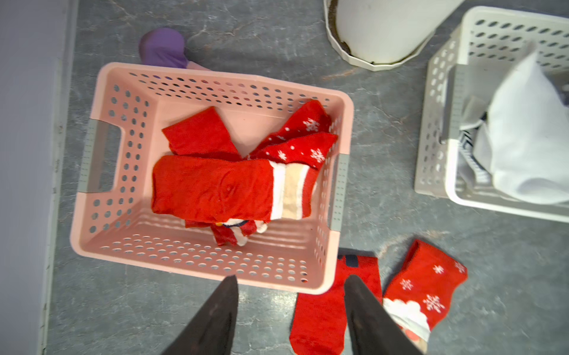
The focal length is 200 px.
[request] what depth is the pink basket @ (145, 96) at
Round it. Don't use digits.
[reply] Eleven inches.
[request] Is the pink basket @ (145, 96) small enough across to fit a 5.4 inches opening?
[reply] No.
